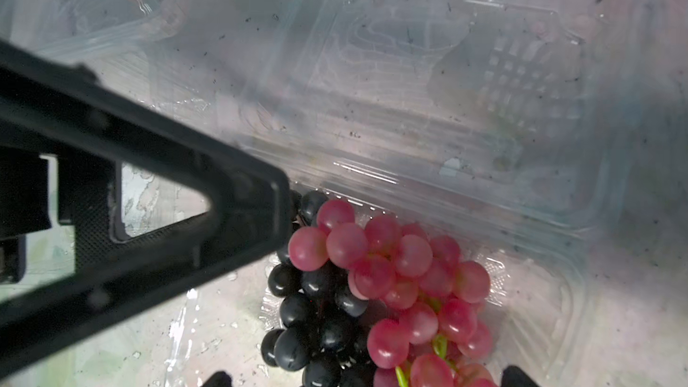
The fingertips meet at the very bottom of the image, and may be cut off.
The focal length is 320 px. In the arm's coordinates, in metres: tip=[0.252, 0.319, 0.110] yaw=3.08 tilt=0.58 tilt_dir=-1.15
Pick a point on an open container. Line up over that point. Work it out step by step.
Open container: pixel (561, 290)
Where the gripper would land: (387, 326)
Gap right in the picture: about 0.082 m
Gap up in the picture: about 0.010 m
Picture right, in the arm's axes = (cos(yaw), sin(yaw)) = (cos(3.08), sin(3.08)) = (-0.998, 0.062)
Picture up, in the arm's axes = (-sin(yaw), cos(yaw)) = (-0.062, -0.998)
Move = gap right * picture right + gap up * picture up = 0.082 * (-0.998, 0.062) + 0.010 * (-0.062, -0.998) = (-0.082, -0.005) m
New position = tip + move = (0.252, 0.319) + (-0.082, -0.005) = (0.170, 0.314) m
Distance to move = sqrt((-0.082)^2 + (-0.005)^2) = 0.082 m
Lined up before moving (within 0.02 m)? 0.082 >= 0.02, so no
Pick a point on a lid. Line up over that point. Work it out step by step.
Lid: pixel (439, 56)
Where the gripper would land: (387, 326)
Gap right in the picture: about 0.020 m
Gap up in the picture: about 0.131 m
Picture right, in the arm's axes = (cos(yaw), sin(yaw)) = (cos(3.08), sin(3.08)) = (-0.998, 0.062)
Picture up, in the arm's axes = (-sin(yaw), cos(yaw)) = (-0.062, -0.998)
Move = gap right * picture right + gap up * picture up = 0.020 * (-0.998, 0.062) + 0.131 * (-0.062, -0.998) = (-0.028, -0.129) m
New position = tip + move = (0.252, 0.319) + (-0.028, -0.129) = (0.224, 0.190) m
Distance to move = sqrt((-0.028)^2 + (-0.129)^2) = 0.132 m
Lined up before moving (within 0.02 m)? 0.132 >= 0.02, so no
